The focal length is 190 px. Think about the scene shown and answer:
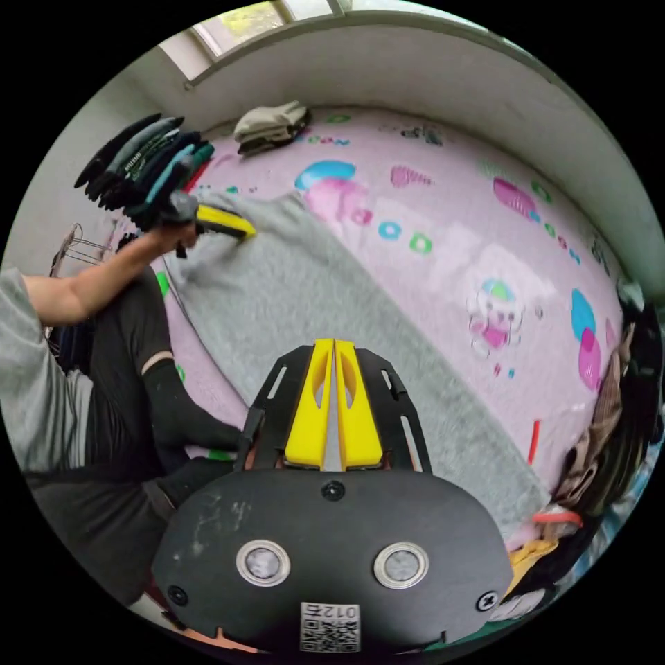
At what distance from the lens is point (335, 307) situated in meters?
0.313

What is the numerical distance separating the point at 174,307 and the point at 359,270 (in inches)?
18.21

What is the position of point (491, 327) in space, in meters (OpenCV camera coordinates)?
(0.268, -0.018, 0.266)

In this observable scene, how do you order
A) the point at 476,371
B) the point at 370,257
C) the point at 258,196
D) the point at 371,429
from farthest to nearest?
the point at 258,196, the point at 370,257, the point at 476,371, the point at 371,429

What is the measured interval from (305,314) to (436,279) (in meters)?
0.232

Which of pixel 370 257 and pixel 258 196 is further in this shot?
pixel 258 196

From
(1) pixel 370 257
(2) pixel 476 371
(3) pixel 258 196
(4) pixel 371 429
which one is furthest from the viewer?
(3) pixel 258 196

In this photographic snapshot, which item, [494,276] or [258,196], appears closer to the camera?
[494,276]

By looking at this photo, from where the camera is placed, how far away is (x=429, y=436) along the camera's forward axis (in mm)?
254

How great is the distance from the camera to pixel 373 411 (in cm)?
7.4

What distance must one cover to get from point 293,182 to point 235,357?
0.436 metres

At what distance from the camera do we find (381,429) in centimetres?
6.7

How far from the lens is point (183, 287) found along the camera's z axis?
1.253ft

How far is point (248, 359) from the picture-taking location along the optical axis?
32.6 cm

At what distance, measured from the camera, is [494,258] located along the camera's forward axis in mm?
279

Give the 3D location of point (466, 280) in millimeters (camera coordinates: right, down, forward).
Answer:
(233, -101, 286)

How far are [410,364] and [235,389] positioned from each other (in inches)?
11.89

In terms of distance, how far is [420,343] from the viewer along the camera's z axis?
0.280 m

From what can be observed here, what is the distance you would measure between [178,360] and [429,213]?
2.093ft

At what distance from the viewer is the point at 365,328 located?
29.9 cm

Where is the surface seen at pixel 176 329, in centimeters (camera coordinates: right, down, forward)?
(-38.9, -2.1, 38.5)

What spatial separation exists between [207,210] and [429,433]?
540 millimetres
